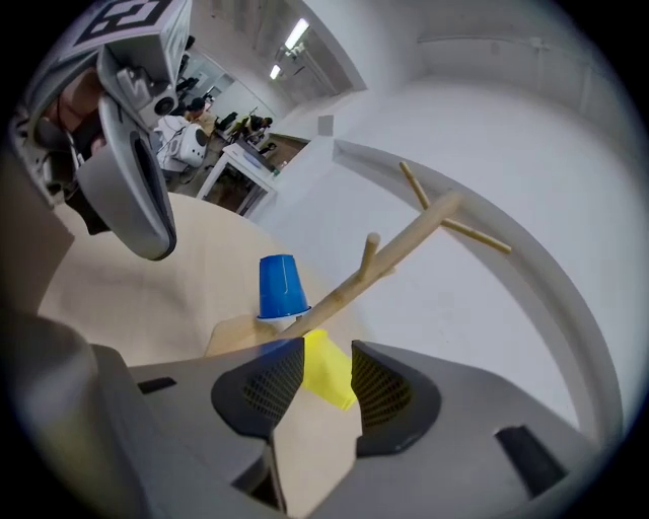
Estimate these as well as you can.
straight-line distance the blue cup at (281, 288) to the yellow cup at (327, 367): 10.0 cm
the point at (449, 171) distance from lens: 52.3 cm
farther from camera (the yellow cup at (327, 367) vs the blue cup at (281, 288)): The blue cup
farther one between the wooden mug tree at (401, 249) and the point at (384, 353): The wooden mug tree at (401, 249)
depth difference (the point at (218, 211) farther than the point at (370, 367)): 31.6 cm
